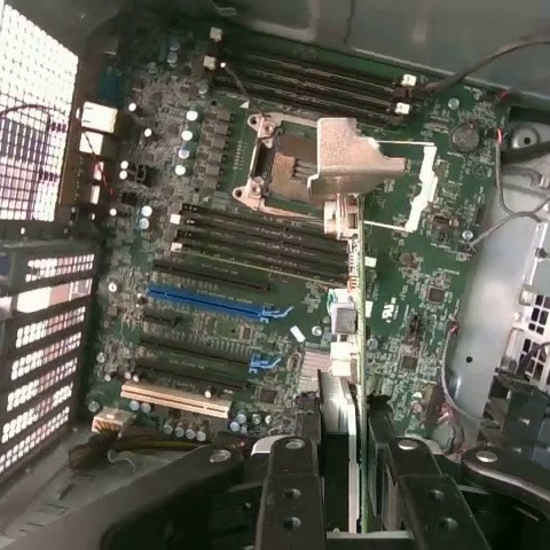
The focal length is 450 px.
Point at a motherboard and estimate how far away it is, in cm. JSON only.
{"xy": [298, 197], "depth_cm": 34.8}
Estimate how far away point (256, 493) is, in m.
0.097
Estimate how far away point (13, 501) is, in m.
0.268
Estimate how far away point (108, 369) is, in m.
0.363
